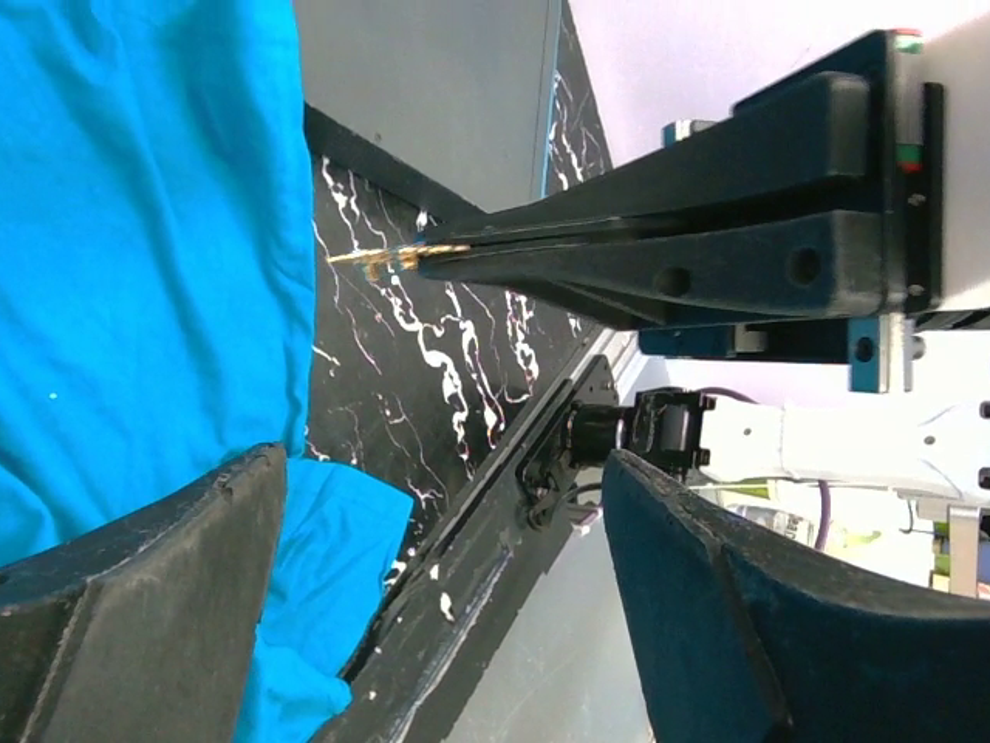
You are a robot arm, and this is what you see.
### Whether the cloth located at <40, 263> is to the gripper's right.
No

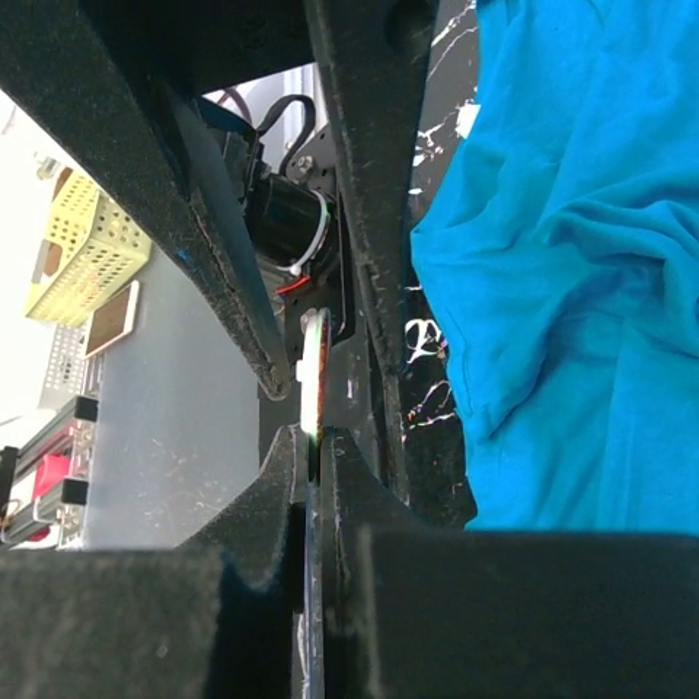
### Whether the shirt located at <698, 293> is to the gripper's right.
Yes

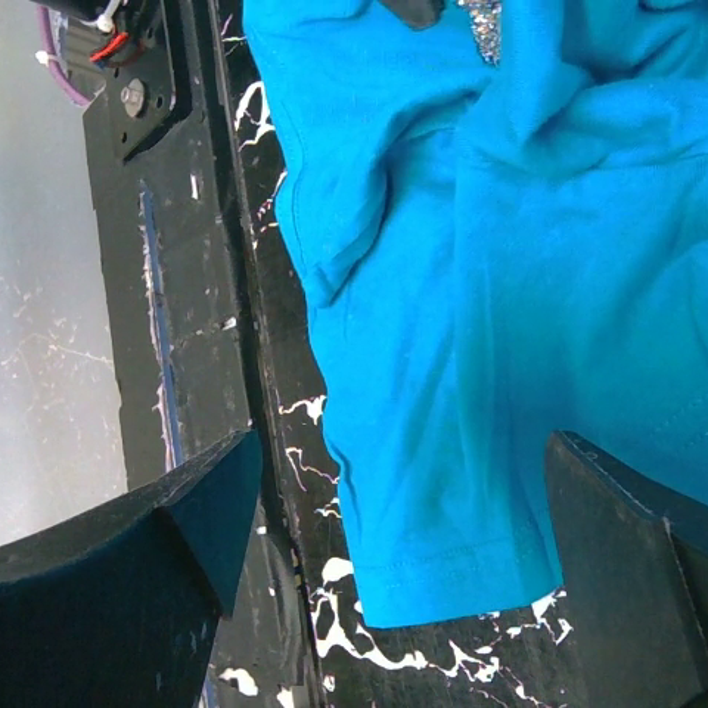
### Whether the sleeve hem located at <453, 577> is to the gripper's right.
Yes

